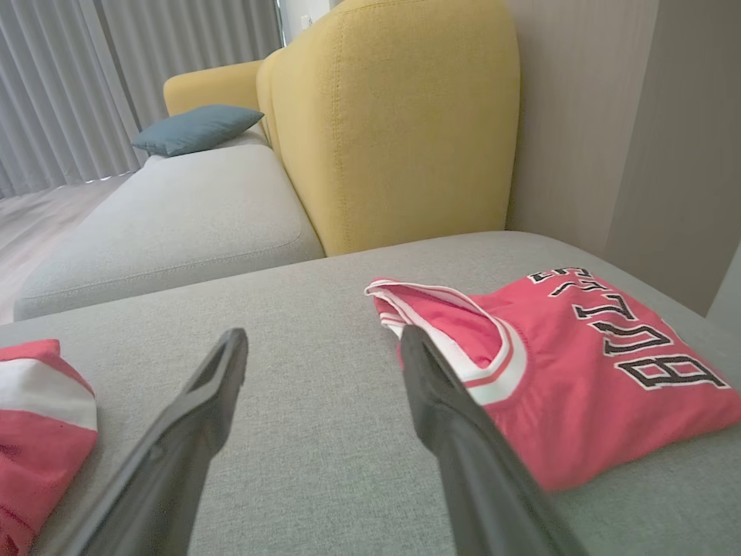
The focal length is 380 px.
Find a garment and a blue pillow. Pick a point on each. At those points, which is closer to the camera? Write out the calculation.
Garment: pixel (593, 388), depth ≈ 21.5 cm
Blue pillow: pixel (185, 133), depth ≈ 156.6 cm
Depths: 21.5 < 156.6
Closer: garment
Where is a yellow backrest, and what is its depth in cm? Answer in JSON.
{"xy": [388, 91], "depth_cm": 50.9}
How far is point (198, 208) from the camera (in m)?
0.799
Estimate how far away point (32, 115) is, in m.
3.107
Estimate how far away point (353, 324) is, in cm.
34.8
